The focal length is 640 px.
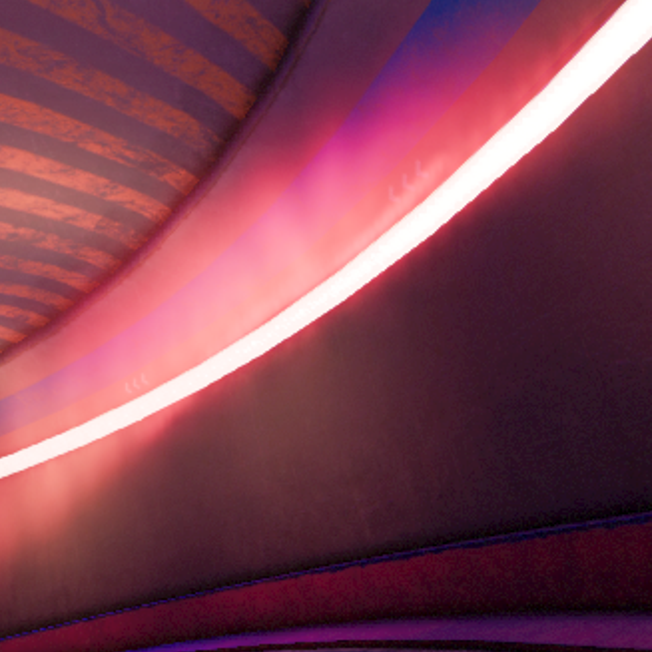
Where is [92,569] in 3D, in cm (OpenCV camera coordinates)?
(-902, 924, 2526)

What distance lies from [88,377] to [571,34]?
833 inches

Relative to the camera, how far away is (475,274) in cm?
1318

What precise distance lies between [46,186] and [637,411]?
14.4 m

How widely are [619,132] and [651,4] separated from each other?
1.90 meters

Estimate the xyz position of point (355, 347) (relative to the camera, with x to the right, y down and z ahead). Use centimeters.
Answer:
(77, 50, 1681)

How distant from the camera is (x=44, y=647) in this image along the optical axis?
25.1 m

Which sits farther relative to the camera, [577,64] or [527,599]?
[527,599]

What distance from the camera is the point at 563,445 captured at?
11.7m

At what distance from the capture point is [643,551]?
32.4ft

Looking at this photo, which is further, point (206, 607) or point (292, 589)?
point (206, 607)

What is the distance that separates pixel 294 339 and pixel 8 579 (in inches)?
713

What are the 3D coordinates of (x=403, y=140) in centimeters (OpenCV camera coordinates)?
(167, -406, 1354)

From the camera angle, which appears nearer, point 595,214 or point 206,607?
point 595,214

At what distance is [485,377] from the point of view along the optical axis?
43.5 feet

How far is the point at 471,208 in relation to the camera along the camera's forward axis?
12993 millimetres

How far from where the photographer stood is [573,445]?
37.8 ft

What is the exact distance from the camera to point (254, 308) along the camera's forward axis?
64.2 feet

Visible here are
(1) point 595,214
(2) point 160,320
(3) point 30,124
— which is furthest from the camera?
(2) point 160,320

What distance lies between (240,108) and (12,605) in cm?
2342

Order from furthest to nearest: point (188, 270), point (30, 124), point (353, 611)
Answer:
point (188, 270)
point (353, 611)
point (30, 124)

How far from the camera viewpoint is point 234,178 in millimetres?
15877

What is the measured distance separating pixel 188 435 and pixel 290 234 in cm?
918
